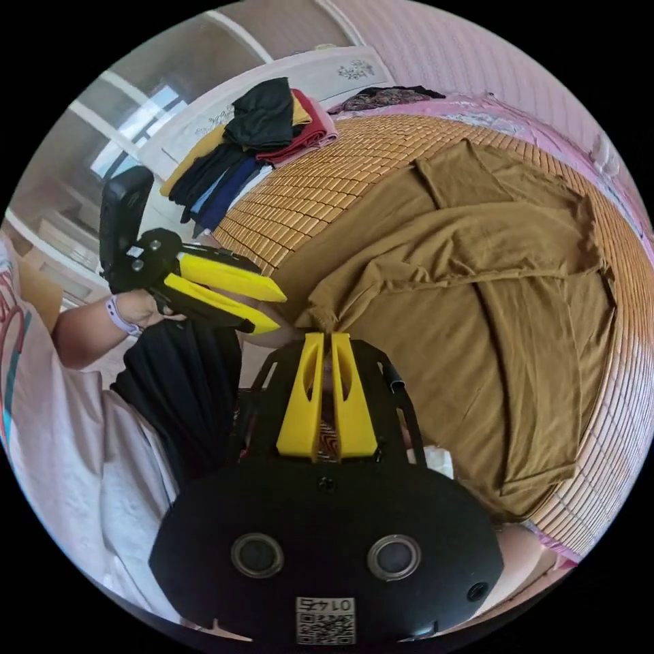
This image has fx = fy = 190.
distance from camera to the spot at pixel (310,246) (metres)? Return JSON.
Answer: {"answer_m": 0.264}
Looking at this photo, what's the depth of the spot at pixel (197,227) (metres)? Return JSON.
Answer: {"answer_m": 0.495}
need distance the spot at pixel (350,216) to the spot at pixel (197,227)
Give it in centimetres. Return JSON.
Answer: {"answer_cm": 56.3}
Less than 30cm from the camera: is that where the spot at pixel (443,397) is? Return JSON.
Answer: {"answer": true}
